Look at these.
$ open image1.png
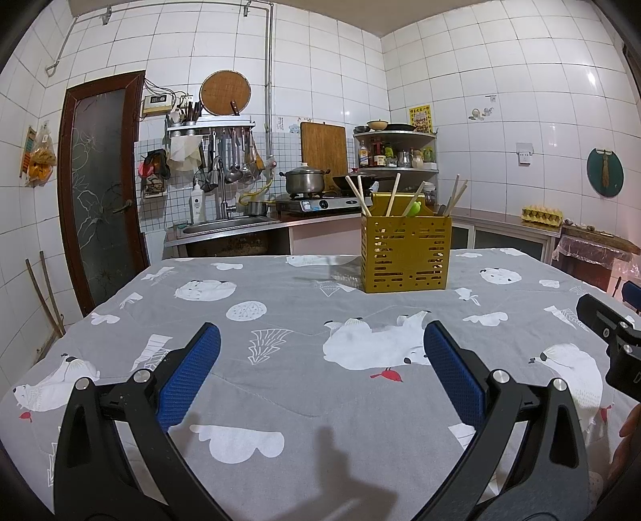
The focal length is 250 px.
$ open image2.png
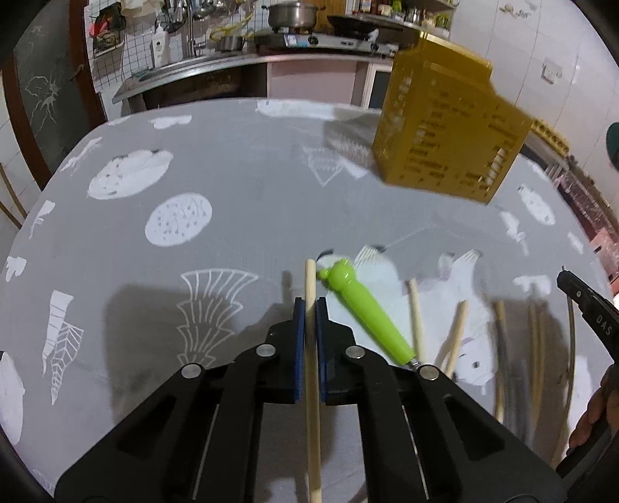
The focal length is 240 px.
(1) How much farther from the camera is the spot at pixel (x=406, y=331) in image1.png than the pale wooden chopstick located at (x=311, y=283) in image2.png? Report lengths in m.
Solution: 0.159
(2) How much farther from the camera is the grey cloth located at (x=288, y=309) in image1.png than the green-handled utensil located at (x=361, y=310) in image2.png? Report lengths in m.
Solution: 0.222
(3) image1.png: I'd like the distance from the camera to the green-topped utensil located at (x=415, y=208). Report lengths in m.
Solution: 0.368
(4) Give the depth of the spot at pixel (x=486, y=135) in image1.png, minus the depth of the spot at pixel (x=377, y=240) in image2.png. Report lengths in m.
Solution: 1.277
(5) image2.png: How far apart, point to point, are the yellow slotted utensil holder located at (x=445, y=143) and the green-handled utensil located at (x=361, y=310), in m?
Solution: 0.172
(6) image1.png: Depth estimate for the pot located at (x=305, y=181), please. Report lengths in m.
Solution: 1.433
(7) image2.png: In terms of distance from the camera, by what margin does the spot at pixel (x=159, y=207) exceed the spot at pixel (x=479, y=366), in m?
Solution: 0.061
